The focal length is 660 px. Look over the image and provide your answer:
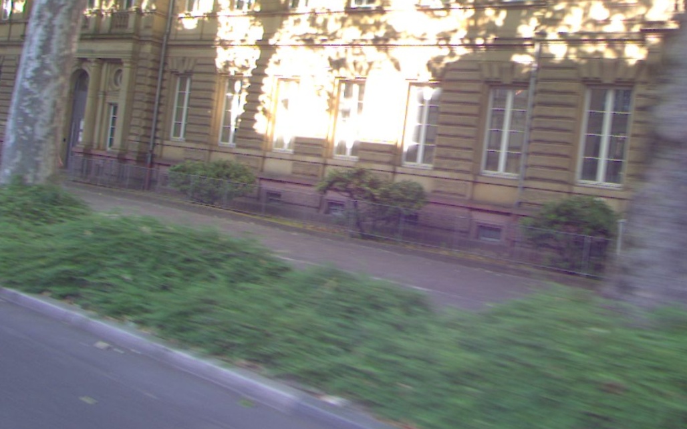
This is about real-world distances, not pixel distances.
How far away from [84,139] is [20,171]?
54.8ft

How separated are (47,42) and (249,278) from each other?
5432mm

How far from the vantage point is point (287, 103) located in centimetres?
2269

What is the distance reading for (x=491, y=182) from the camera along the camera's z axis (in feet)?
54.6

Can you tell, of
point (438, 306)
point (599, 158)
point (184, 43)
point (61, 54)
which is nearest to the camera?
point (438, 306)

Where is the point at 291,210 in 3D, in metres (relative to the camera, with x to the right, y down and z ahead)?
(-1.55, -0.12, 20.36)

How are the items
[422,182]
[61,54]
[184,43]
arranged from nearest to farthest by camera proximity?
[61,54] → [422,182] → [184,43]

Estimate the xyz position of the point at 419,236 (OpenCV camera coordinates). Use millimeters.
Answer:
(2046, 571, 17558)

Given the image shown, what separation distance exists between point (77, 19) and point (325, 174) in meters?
10.4

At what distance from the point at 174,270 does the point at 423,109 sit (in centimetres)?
1469

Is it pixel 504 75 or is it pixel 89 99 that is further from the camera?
pixel 89 99

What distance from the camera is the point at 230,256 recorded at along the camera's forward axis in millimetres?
7205

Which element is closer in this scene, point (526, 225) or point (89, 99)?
point (526, 225)

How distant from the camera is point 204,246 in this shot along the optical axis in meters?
7.05

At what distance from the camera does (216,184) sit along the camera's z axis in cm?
1912

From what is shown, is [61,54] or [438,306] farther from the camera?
[61,54]

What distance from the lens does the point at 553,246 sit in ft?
43.4

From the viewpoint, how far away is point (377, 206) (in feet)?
52.7

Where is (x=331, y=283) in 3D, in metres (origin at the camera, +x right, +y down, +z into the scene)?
(-0.10, 0.59, 6.01)

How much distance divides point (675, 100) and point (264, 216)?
16574 mm

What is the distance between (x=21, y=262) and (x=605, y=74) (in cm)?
1224

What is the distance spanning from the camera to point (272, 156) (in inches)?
837

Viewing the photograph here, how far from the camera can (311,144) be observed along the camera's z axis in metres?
20.2
